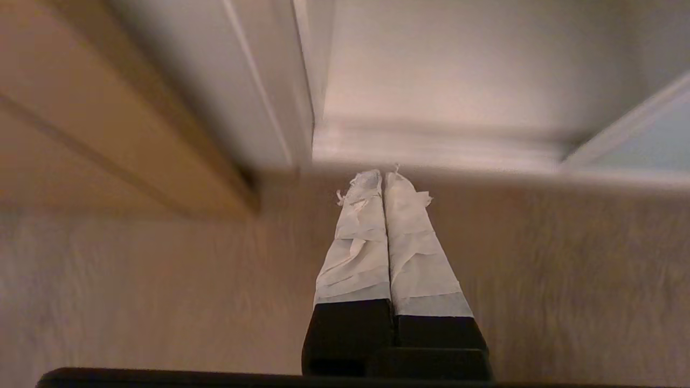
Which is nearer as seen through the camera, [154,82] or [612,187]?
[154,82]

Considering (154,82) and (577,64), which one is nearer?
(154,82)

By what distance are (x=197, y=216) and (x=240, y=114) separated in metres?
0.309

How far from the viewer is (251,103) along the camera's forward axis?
539 millimetres

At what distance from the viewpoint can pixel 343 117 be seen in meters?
0.785

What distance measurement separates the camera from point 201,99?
1.728ft

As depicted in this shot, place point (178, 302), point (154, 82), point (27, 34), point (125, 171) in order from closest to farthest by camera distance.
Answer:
1. point (27, 34)
2. point (154, 82)
3. point (125, 171)
4. point (178, 302)

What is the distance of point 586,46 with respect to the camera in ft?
2.767

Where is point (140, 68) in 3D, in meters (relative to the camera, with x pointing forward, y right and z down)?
(0.350, -0.206, -0.131)

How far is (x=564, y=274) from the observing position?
753 millimetres

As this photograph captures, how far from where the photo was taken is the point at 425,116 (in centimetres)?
78.5

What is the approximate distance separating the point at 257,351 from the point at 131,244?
1.217ft

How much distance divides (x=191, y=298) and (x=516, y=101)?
0.839 metres

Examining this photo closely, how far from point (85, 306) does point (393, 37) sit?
0.923 meters

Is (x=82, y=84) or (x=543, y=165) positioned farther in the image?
(x=543, y=165)

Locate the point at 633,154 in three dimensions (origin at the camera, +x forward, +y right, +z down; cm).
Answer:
(69.7, 57.9, -8.9)

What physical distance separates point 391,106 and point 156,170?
0.501 meters

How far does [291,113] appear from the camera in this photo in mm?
587

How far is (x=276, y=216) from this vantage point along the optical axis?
0.790 m

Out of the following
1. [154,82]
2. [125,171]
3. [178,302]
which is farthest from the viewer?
[178,302]

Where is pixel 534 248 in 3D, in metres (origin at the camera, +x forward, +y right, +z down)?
(0.770, 0.417, 0.109)

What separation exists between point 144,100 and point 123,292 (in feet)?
1.862

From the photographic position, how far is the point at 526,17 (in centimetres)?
86.8
